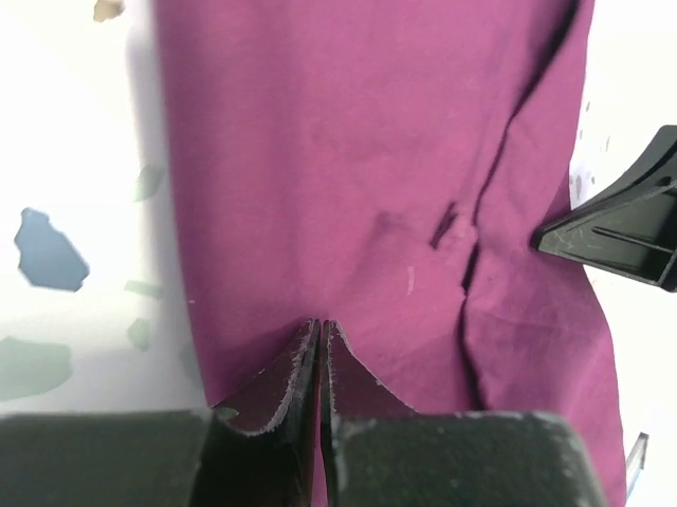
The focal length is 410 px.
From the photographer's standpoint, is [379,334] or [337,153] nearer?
[337,153]

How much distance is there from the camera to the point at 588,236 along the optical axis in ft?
0.858

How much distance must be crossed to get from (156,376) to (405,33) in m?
0.155

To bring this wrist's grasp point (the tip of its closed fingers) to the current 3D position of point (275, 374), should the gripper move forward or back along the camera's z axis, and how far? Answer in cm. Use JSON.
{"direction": "back", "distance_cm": 5.4}

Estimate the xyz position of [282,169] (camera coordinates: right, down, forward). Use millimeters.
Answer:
(-21, -29, 136)

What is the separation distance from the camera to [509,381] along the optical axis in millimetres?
220

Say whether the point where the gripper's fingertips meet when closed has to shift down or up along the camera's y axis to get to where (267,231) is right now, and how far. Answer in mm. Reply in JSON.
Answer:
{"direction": "up", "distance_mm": 33}

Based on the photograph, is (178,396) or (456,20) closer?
(178,396)

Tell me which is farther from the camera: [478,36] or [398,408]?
[478,36]

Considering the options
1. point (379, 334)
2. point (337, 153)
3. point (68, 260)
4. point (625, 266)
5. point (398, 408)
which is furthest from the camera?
point (625, 266)

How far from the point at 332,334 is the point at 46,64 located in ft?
0.320

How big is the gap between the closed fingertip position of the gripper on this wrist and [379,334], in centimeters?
3.8

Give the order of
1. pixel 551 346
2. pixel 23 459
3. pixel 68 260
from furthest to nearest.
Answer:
pixel 551 346 → pixel 68 260 → pixel 23 459

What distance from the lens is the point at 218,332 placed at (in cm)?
12.7

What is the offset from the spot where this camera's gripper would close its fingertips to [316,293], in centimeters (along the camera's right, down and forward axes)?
(-0.2, -1.1, 0.5)

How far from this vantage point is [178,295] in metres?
0.119

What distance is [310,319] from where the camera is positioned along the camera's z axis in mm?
143

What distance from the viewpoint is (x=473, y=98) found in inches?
7.98

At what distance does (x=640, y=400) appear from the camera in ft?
2.286

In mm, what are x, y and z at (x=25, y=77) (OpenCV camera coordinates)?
(-69, -39, 89)

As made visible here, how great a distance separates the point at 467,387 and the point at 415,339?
4.8 cm

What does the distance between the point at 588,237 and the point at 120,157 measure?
0.870ft

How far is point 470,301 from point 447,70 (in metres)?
0.116

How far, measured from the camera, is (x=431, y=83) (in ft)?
0.593

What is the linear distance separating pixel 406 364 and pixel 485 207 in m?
0.096

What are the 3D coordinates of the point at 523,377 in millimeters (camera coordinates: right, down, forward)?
(97, 66, 223)

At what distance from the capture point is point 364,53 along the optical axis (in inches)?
6.03
